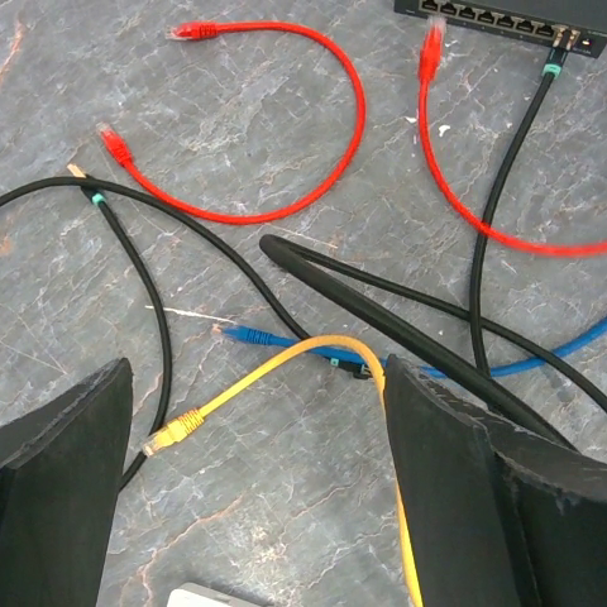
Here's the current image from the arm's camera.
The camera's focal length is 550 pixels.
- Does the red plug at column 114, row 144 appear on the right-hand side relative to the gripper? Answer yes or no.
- No.
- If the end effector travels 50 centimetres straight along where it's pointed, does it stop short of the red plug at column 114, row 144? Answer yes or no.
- No.
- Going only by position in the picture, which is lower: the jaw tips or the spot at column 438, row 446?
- The spot at column 438, row 446.
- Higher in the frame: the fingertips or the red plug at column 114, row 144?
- The red plug at column 114, row 144.
